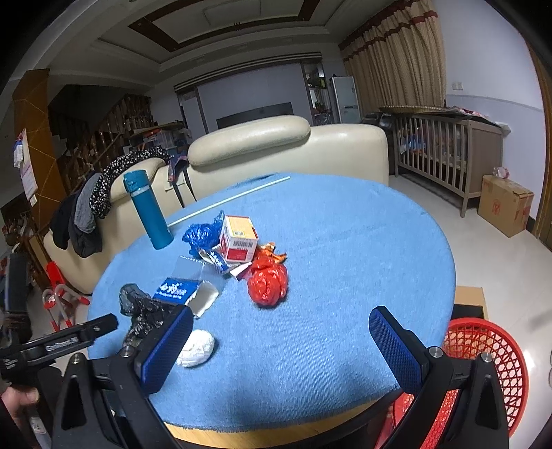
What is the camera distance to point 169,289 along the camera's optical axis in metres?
0.29

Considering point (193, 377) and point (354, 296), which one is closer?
point (193, 377)

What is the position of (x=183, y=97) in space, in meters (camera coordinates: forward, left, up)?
(3.554, 2.143, 3.236)

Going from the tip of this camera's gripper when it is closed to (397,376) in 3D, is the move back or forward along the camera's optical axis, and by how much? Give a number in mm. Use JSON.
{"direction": "back", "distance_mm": 62}

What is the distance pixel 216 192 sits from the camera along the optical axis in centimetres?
85.6

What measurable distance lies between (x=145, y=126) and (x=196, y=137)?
1238mm

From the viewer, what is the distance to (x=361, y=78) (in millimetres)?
3037

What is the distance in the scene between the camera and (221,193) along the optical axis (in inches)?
32.09

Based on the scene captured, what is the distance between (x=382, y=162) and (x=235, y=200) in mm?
669

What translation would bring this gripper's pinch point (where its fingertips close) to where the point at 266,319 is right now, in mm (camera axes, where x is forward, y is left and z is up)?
(137, 18, -64)

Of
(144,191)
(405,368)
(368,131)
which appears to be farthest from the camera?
(368,131)

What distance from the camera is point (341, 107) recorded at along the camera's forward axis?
3723 mm

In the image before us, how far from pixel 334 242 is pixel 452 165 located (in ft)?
6.02

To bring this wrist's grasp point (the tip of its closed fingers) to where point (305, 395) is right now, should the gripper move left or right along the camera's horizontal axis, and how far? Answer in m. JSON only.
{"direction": "right", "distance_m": 0.025}

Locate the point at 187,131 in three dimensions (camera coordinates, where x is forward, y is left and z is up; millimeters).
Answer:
(3803, 1959, 2382)

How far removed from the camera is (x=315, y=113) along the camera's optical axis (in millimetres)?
4148

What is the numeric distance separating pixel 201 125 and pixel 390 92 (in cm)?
385.6

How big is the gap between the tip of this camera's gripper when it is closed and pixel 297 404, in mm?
127

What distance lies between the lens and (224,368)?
211 mm

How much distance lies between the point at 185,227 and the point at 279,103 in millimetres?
4498

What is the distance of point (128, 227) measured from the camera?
93.3 cm

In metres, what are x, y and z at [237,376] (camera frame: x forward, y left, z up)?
(0.200, 0.046, -0.150)

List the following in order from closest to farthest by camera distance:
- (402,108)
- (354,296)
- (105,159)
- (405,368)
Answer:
1. (405,368)
2. (354,296)
3. (402,108)
4. (105,159)

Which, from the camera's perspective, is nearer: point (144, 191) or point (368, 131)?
point (144, 191)

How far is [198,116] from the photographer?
12.691ft

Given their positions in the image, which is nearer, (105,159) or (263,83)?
(105,159)

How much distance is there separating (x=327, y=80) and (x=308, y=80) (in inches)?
16.36
